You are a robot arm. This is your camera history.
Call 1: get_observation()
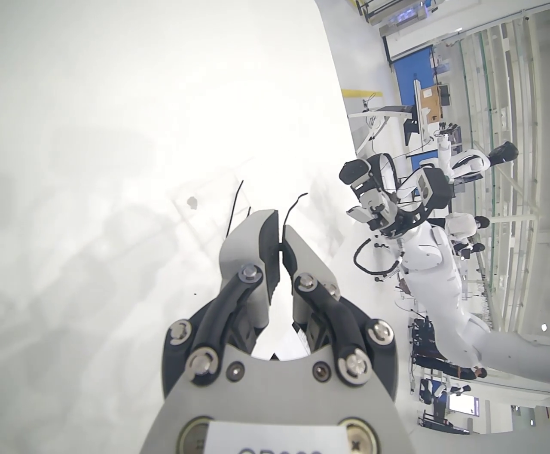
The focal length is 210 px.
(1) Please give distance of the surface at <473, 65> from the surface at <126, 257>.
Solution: 258.2 inches
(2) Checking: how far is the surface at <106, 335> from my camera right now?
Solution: 5.9 inches
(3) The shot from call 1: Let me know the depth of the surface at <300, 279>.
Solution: 3.4 inches
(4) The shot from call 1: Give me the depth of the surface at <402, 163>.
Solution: 168.8 inches
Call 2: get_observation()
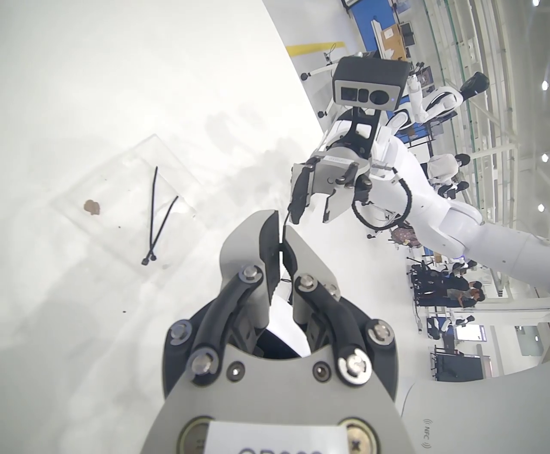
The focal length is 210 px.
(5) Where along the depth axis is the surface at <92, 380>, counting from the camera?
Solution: 5.9 inches
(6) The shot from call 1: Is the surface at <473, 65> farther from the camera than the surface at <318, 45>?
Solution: Yes
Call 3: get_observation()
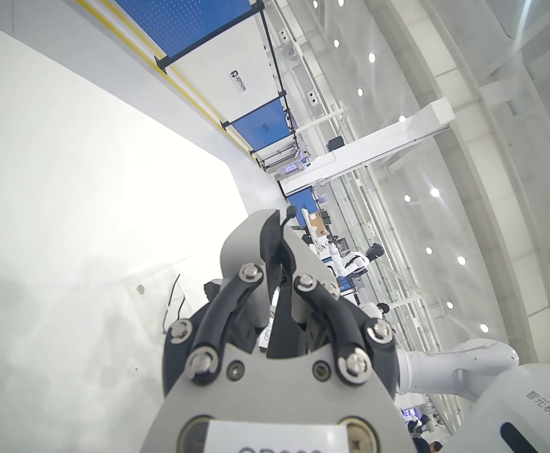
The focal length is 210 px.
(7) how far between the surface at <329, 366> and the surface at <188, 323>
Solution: 2.0 inches
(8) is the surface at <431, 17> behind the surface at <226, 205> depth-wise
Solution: Yes
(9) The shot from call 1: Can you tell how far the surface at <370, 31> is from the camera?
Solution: 153.5 inches
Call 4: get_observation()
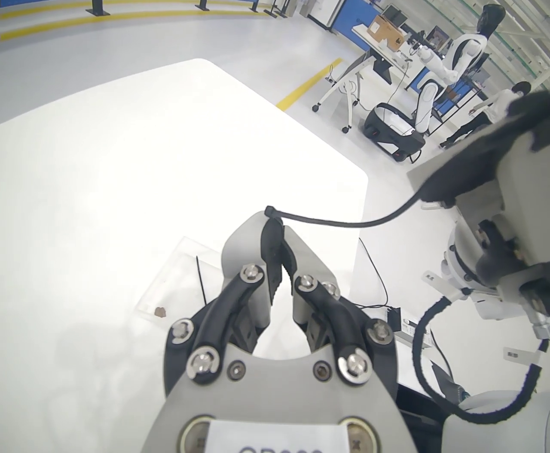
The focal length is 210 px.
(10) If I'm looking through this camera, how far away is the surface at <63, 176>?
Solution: 10.0 inches
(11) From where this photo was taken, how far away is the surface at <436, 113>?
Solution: 137.8 inches
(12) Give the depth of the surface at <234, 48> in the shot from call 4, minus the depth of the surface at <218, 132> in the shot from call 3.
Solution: -38.1 inches
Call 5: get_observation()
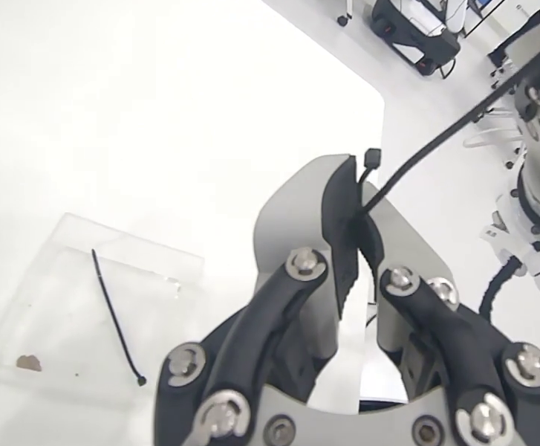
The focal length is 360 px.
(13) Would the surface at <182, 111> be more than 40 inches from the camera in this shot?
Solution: No
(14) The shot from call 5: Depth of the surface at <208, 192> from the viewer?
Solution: 14.2 inches
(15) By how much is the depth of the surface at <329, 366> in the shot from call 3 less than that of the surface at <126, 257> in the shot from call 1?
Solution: 4.2 inches
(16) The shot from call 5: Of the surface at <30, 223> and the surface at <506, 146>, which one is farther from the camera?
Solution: The surface at <506, 146>
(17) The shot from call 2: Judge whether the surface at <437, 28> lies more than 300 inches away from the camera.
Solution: No
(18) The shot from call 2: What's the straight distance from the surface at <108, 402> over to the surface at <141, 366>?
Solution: 1.3 inches
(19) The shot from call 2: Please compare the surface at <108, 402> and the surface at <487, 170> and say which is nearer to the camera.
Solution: The surface at <108, 402>
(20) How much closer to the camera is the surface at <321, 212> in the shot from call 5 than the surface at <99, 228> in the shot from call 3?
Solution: 5.9 inches
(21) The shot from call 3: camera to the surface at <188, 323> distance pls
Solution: 2.9 inches
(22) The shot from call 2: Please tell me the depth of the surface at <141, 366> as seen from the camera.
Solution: 7.0 inches
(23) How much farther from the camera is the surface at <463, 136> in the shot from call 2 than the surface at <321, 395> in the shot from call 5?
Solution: 166.4 inches
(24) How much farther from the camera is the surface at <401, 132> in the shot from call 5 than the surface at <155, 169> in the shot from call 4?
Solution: 65.0 inches
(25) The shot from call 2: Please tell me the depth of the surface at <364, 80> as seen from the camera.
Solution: 7.1 inches
